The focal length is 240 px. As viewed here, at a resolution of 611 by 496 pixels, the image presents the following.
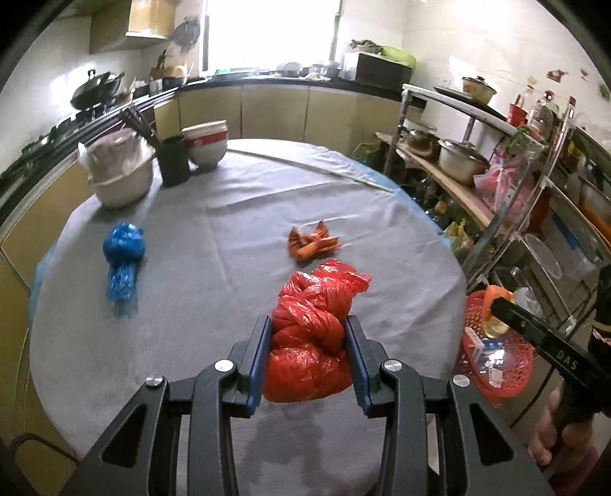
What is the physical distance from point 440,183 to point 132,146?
907 millimetres

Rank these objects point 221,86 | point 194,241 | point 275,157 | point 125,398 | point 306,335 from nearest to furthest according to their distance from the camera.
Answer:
1. point 306,335
2. point 125,398
3. point 194,241
4. point 275,157
5. point 221,86

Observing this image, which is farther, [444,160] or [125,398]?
[444,160]

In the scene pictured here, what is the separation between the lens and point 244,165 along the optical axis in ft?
1.787

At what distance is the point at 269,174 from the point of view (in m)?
0.515

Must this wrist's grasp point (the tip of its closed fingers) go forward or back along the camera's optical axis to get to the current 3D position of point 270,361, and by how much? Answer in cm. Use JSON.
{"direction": "back", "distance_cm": 3.4}

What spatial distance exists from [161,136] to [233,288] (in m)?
1.243

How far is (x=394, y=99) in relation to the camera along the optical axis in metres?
1.283

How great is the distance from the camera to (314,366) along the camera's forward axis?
0.095 metres

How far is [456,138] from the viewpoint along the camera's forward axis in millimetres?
1046

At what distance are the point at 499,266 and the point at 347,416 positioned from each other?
0.709m

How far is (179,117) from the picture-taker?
117.5cm

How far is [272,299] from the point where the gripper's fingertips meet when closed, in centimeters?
16.8

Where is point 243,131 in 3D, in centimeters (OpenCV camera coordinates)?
(-40.7, -86.6, 134.2)

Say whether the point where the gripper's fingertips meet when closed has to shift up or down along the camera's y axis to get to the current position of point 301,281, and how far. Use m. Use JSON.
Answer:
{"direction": "up", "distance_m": 0.024}

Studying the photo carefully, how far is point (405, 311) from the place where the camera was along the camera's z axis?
0.969 ft

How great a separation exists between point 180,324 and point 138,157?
1.234 feet

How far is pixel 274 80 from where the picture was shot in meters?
1.137

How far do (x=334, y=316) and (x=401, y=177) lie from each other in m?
1.329

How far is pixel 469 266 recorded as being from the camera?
0.600 meters

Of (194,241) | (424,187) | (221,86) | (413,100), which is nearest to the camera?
(194,241)

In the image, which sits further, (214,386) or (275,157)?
(275,157)

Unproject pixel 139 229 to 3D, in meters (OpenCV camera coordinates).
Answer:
(-0.254, -0.050, 0.293)

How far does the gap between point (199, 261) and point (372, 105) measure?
158.5 centimetres

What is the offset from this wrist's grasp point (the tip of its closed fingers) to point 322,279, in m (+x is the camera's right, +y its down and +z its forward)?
(0.010, -0.025, 0.000)

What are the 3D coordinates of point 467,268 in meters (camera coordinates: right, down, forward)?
(0.510, 0.020, 0.605)

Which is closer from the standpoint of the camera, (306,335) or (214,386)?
(214,386)
